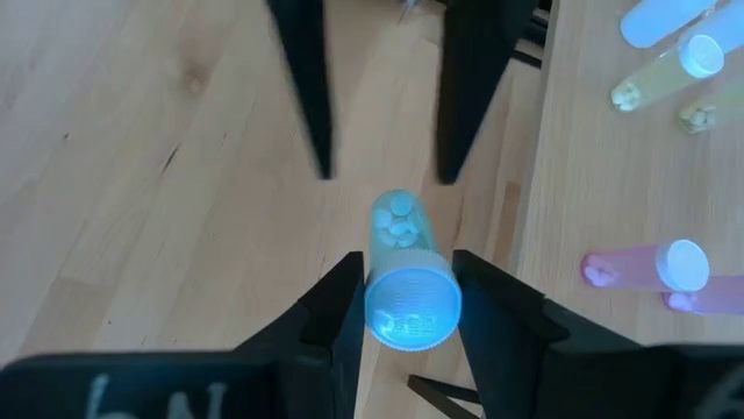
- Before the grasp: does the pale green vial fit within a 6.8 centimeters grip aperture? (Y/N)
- Y
